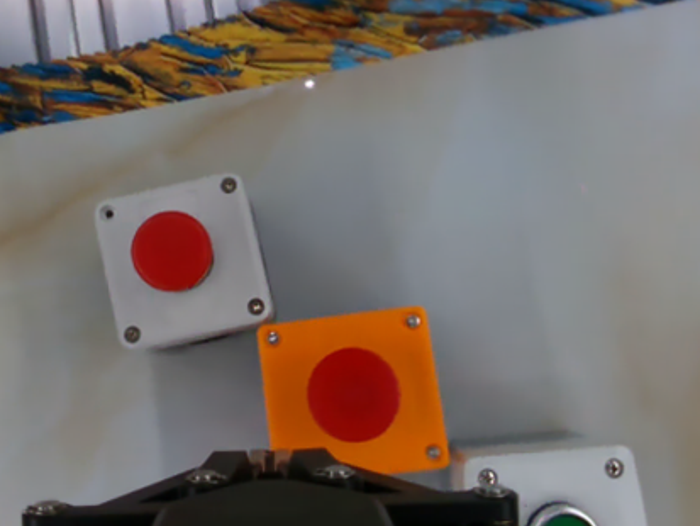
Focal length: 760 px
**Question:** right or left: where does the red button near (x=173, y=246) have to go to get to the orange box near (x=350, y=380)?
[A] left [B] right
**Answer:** B

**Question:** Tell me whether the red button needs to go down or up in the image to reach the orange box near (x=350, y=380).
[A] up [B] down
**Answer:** B

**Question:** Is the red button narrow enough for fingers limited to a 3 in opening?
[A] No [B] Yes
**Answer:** B

